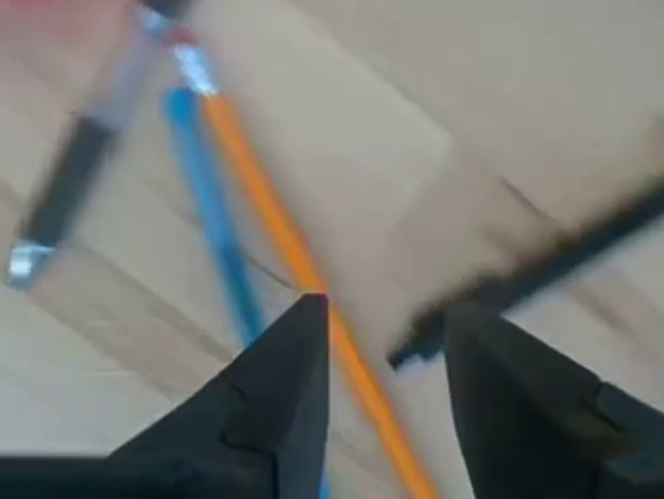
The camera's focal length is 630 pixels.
**I need the distance from the fingertips to the blue pen at (214,228). (Unit: m)**
0.094

